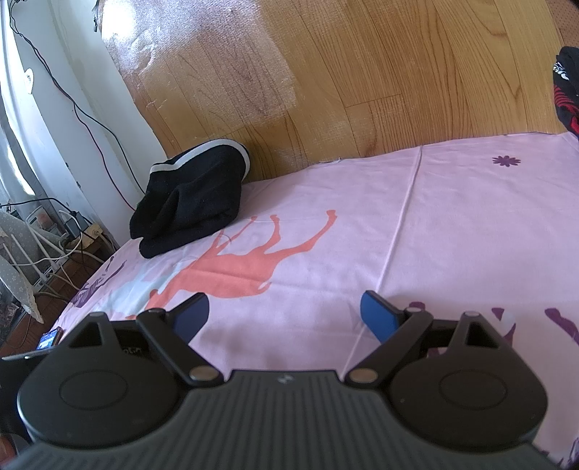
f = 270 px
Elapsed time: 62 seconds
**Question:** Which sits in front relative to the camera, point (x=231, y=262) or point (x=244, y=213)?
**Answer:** Point (x=231, y=262).

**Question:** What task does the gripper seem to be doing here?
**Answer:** It seems to be handling or tidying dark folded cloth items on a bed, though it is not holding anything yet.

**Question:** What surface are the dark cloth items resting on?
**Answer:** They are resting on a bed covered with a pale pink patterned sheet.

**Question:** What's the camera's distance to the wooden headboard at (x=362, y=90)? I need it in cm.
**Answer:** 32.1 centimetres.

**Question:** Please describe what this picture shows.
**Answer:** A black gripper faces a bed with a pink patterned sheet and a wooden headboard, with a dark bundle of cloth at the left, another dark item at the right edge, and cables hanging on the left.

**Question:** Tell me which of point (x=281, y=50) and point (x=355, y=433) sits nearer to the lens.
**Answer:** Point (x=355, y=433).

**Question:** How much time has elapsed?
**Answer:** 62 seconds

